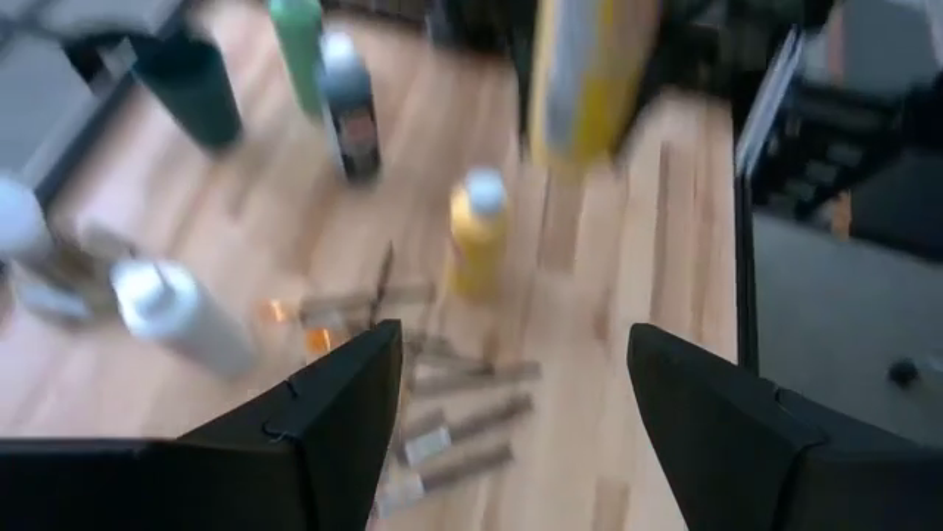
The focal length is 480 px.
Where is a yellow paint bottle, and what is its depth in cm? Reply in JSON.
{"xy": [479, 196], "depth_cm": 35.1}
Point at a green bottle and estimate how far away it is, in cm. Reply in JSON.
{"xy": [305, 36], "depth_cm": 46.6}
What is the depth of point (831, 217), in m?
1.639
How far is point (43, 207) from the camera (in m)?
0.475
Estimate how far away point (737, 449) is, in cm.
7.0
